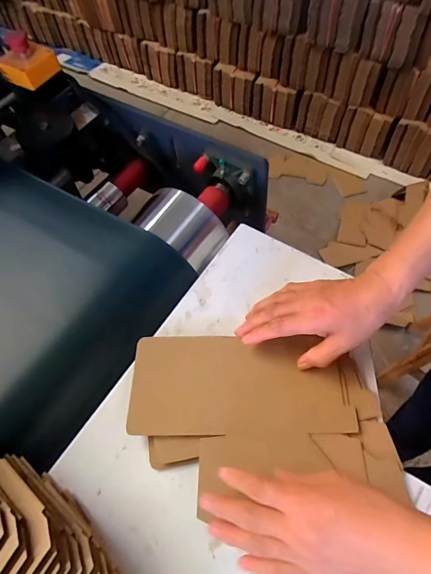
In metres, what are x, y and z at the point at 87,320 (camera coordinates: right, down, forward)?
(-0.169, 0.047, 0.480)

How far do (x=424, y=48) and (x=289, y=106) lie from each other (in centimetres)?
63.5

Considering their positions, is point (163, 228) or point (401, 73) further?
point (401, 73)

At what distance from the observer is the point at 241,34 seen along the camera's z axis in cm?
173.7

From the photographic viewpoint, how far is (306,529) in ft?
0.821

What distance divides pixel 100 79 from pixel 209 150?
69.59 inches

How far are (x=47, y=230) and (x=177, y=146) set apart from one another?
0.286 metres

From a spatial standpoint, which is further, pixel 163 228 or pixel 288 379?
pixel 163 228

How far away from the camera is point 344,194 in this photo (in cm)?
163.6

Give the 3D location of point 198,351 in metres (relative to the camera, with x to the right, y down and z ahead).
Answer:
(-0.019, 0.078, 0.418)

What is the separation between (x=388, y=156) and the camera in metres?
1.680

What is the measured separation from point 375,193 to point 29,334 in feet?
5.175

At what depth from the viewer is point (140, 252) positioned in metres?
0.503

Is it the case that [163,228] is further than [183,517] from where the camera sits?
Yes

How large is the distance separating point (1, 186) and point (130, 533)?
1.676 ft

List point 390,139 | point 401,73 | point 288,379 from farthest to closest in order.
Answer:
point 390,139 > point 401,73 > point 288,379

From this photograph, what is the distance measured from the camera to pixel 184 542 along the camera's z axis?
1.089 ft

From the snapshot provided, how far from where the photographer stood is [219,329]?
17.41 inches

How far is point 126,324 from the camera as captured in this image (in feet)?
1.597

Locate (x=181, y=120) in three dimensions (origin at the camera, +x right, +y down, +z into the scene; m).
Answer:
(-0.174, -0.886, 1.977)

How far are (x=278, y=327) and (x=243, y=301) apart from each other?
0.313 feet

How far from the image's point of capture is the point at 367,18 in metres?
1.412

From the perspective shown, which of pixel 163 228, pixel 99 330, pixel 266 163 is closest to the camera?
pixel 99 330
